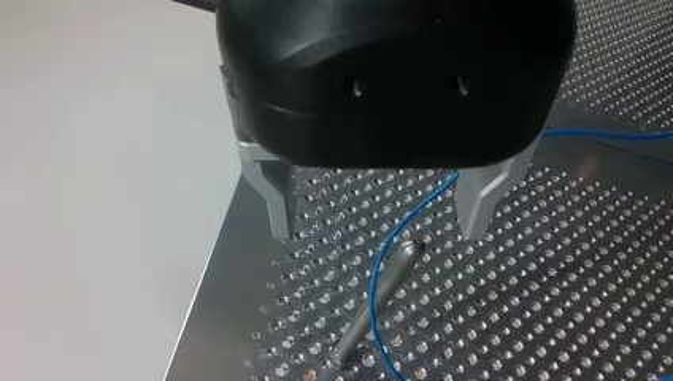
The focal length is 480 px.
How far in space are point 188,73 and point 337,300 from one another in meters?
0.305

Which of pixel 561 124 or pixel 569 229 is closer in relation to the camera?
pixel 569 229

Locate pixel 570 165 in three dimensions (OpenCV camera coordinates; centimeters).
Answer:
(25.2, -4.4, 53.4)

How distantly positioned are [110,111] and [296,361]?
11.63 inches

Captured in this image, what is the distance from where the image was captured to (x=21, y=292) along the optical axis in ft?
1.096

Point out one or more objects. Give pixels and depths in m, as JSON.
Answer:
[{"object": "table", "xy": [573, 262], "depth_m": 0.453}, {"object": "upright post", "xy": [397, 270], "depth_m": 0.238}]

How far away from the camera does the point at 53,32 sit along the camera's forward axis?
50.7 cm

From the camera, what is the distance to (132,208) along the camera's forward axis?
392mm

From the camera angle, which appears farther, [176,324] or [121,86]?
[121,86]

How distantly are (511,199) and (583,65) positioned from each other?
30.4 cm

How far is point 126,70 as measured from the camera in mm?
498

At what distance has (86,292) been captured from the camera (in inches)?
13.45

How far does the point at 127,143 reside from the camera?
17.14 inches

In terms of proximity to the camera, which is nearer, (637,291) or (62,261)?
(62,261)

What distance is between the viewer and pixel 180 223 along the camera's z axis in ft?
1.284

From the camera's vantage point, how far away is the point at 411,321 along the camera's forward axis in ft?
1.242

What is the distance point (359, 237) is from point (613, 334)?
234 millimetres

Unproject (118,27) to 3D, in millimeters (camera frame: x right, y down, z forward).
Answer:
(-248, -197, 537)
